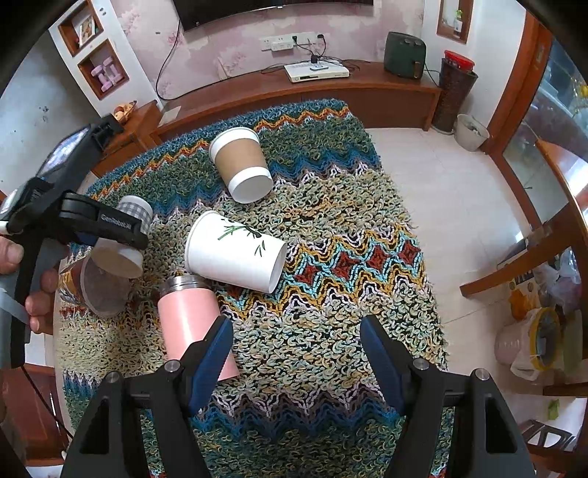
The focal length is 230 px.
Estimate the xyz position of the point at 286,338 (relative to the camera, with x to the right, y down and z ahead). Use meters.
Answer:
(-0.012, 0.080, 0.220)

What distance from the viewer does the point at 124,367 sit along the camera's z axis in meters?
0.22

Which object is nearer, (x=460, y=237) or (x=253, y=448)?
(x=253, y=448)

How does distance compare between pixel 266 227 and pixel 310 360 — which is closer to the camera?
pixel 310 360

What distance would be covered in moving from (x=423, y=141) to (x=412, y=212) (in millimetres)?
624

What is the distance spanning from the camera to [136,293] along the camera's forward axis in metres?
0.26

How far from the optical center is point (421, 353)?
19.6cm

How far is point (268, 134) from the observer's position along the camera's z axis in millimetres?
333

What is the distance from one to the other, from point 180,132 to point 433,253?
146.6cm

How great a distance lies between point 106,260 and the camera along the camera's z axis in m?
0.19

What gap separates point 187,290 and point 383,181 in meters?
0.27

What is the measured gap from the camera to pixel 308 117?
13.47 inches

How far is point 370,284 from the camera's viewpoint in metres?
0.23

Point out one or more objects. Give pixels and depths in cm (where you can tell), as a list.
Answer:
- clear plastic cup (97, 285)
- pink bottle (190, 323): 17.7 cm
- white bamboo-print cup (235, 249): 19.4 cm
- wooden TV cabinet (330, 91): 94.1 cm
- brown-sleeved cup (241, 164): 23.9 cm
- cloth (330, 294): 23.2 cm

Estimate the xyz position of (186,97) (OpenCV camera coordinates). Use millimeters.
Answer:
(-709, -1035, 1049)

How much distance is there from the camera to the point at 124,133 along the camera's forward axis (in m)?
0.82

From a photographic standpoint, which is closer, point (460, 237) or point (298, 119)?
point (298, 119)
